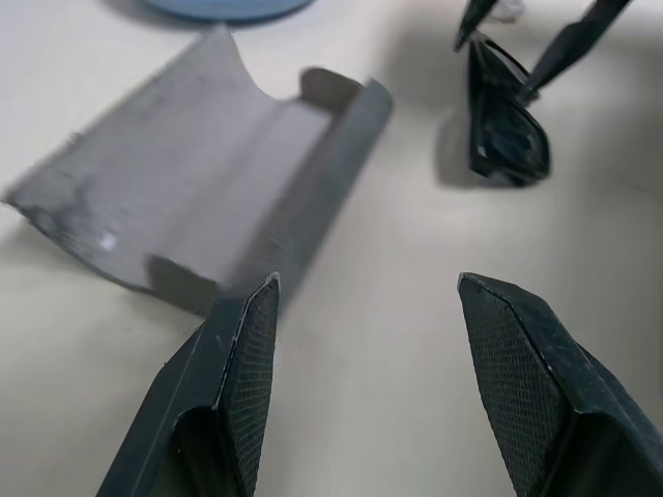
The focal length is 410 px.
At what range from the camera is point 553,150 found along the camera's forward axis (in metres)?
0.238

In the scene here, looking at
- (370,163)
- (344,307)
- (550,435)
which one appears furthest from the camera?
(370,163)

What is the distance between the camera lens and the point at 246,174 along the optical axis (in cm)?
21.4

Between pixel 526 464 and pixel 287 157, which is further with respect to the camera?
pixel 287 157

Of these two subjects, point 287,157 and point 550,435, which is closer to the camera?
point 550,435

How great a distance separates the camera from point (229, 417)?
0.062 meters

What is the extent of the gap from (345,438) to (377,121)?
0.143 metres

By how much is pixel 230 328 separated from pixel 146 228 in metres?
0.140

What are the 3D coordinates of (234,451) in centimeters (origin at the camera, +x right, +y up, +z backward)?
(-1.5, -3.1, -6.3)

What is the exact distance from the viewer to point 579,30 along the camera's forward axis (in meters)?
0.188

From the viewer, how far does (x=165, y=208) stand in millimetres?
197

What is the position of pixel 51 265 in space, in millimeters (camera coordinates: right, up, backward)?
(-121, -7, -175)

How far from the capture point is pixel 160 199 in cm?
20.0

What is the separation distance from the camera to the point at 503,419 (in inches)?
3.05

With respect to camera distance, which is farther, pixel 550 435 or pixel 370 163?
pixel 370 163

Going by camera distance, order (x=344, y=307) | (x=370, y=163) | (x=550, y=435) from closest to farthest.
(x=550, y=435) < (x=344, y=307) < (x=370, y=163)

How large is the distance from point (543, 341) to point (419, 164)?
172mm

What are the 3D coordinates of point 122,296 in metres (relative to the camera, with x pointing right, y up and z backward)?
(-0.087, -0.019, -0.170)

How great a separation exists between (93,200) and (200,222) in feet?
0.149

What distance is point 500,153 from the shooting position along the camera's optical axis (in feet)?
0.689

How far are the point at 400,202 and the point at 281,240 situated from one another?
0.083m

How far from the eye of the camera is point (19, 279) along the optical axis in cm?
17.0

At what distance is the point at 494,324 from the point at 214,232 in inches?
5.60
